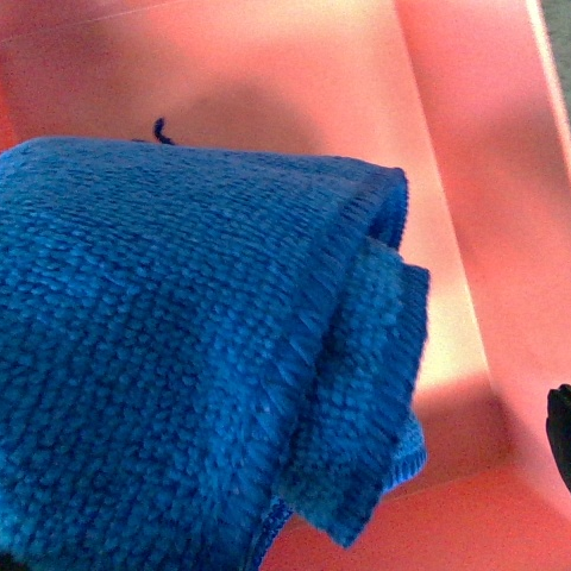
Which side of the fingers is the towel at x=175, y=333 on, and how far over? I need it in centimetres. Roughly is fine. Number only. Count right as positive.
-3

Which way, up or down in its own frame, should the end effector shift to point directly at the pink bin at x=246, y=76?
up

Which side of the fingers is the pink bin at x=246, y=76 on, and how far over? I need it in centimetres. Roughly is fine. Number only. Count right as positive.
-4

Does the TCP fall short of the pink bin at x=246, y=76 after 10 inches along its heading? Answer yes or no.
No.

